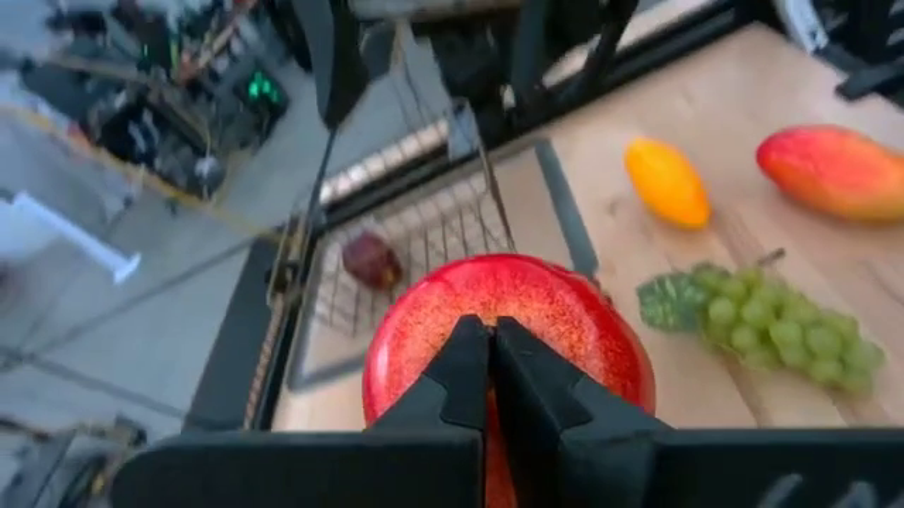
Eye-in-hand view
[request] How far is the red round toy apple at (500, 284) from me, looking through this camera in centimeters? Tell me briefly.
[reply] The distance between the lens and the red round toy apple at (500, 284) is 11.4 centimetres.
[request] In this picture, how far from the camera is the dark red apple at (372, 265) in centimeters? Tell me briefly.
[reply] The camera is separated from the dark red apple at (372, 265) by 58.4 centimetres.
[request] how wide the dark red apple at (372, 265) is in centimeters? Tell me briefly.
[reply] The dark red apple at (372, 265) is approximately 8.3 centimetres in width.
